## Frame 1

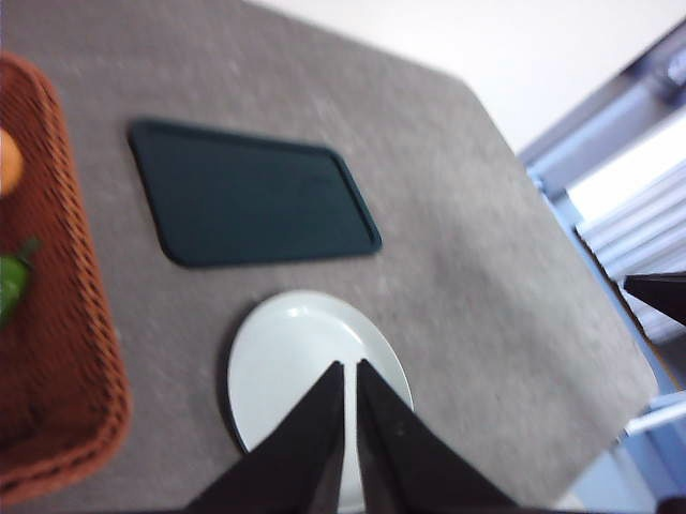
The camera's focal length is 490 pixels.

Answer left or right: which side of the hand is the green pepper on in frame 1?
Left

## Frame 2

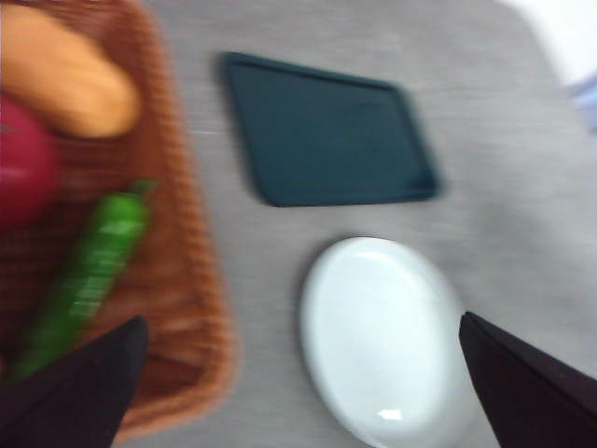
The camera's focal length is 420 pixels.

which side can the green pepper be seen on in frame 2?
Left

